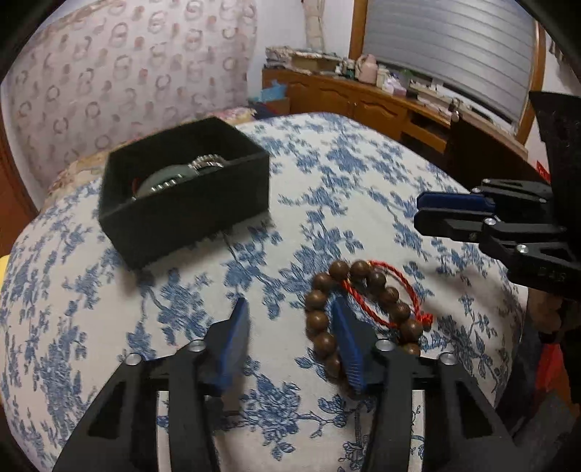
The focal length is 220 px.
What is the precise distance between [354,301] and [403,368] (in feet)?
0.262

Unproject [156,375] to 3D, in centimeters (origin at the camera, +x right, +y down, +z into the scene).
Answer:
(-4.9, 4.7, 6.1)

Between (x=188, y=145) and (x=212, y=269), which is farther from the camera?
(x=188, y=145)

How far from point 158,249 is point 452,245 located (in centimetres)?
26.5

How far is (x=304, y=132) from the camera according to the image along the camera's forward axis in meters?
0.324

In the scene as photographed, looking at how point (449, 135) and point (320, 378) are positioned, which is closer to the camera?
point (320, 378)

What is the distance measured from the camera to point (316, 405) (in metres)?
0.098

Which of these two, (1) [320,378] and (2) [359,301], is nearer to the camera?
(1) [320,378]

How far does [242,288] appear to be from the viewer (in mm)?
143

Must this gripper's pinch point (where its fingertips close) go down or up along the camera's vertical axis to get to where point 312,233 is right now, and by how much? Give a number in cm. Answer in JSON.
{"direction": "up", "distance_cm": 4.6}

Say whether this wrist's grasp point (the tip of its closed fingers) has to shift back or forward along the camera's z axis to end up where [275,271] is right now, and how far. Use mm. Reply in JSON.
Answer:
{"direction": "forward", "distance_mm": 23}

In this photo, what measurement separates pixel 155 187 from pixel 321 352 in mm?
188

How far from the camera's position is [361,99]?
1.150 meters

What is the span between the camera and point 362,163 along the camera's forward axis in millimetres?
268

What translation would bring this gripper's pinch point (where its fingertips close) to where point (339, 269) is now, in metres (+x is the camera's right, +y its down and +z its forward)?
(0.031, -0.021, 0.006)

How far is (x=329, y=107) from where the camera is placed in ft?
4.509

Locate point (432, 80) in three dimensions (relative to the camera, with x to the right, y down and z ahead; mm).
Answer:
(1041, -1223, 1030)

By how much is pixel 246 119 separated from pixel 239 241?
118.5cm

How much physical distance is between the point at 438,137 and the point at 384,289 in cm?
122.6

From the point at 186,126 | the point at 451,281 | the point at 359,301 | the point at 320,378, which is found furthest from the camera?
the point at 186,126

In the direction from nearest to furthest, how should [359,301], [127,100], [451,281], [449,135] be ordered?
[359,301] → [451,281] → [449,135] → [127,100]

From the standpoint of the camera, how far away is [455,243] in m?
0.185

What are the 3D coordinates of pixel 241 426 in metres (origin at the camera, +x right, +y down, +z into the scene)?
(-0.026, 0.094, 0.087)

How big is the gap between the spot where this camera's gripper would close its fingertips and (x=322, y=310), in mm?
20

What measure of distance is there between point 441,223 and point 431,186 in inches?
7.21

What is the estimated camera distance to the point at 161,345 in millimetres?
111

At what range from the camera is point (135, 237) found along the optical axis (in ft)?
0.414
